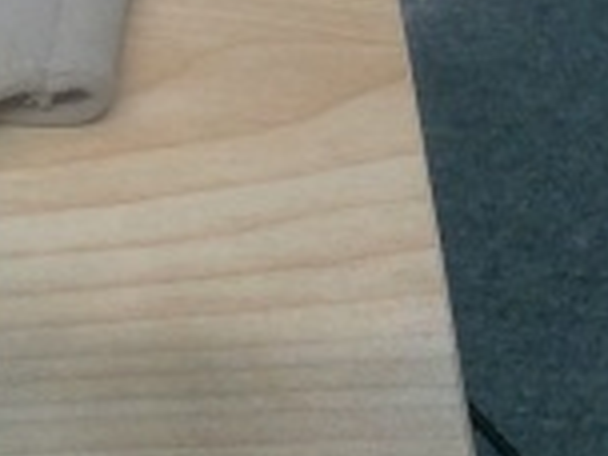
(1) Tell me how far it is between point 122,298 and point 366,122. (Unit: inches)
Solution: My estimate is 2.2 inches.
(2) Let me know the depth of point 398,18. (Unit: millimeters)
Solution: About 182 millimeters.
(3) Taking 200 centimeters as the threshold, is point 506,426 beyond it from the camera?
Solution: No
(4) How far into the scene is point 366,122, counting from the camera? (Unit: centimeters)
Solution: Close to 16.3 centimeters.
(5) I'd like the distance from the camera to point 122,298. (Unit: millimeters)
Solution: Approximately 136 millimeters.
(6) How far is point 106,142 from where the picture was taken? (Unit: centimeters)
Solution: It's roughly 15.5 centimeters from the lens.
